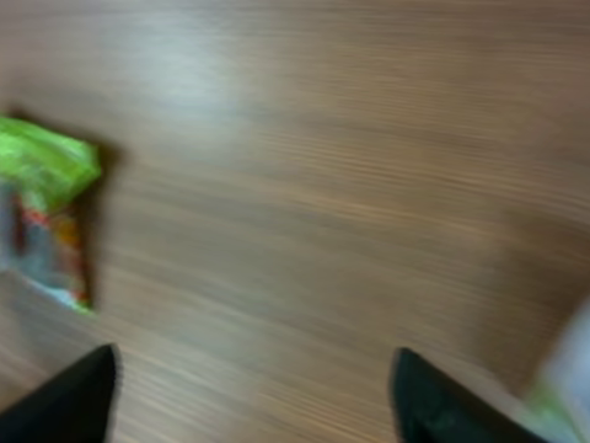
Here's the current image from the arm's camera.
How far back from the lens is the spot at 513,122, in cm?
About 20.9 cm.
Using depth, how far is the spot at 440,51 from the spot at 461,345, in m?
0.162 m or so.
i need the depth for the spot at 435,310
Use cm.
Around 23.9 cm.
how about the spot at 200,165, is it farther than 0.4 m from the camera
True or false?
False
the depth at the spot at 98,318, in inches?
The depth is 13.1 in.
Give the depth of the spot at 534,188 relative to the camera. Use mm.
Approximately 212 mm.
